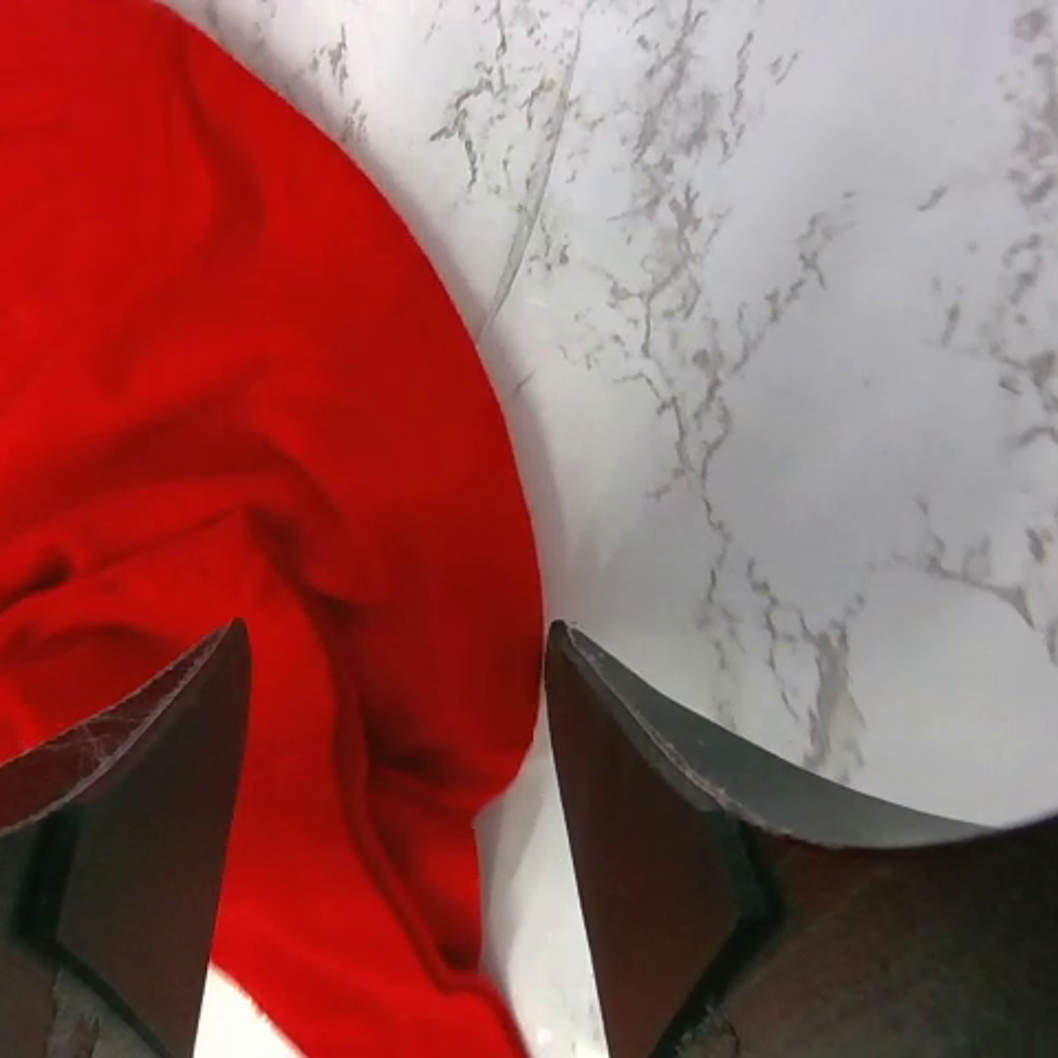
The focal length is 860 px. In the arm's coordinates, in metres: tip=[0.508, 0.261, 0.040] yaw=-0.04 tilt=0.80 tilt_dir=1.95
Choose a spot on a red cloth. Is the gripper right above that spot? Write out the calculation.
Red cloth: at (89, 373)
Spot straight below the gripper: (421, 633)
Offset right in the picture ≈ -0.068 m
Offset up in the picture ≈ 0.048 m
Picture right, in the arm's axes = (cos(yaw), sin(yaw)) = (cos(-0.04), sin(-0.04)) = (0.999, -0.040)
Picture up, in the arm's axes = (-sin(yaw), cos(yaw)) = (0.040, 0.999)
Move = offset right · picture right + offset up · picture up = -0.068 · (0.999, -0.040) + 0.048 · (0.040, 0.999) = (-0.066, 0.051) m
New position = tip + move = (0.508, 0.261) + (-0.066, 0.051) = (0.442, 0.312) m
Distance to move = √((-0.066)² + 0.051²) = 0.083 m
Lined up (within 0.02 m)? 0.083 ≥ 0.02, so no
